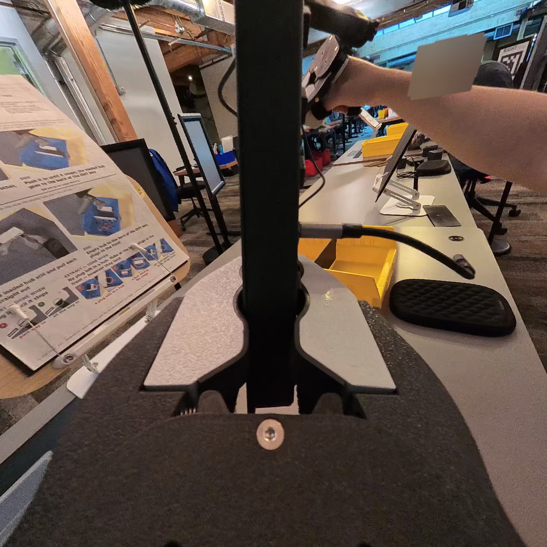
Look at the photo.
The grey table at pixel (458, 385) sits 0.323 m from the camera.
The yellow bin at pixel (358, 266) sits 0.605 m from the camera.
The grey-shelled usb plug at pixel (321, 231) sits 0.110 m from the camera.
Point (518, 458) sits 0.251 m from the camera.
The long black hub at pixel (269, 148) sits 0.077 m from the camera.
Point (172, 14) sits 4.134 m from the camera.
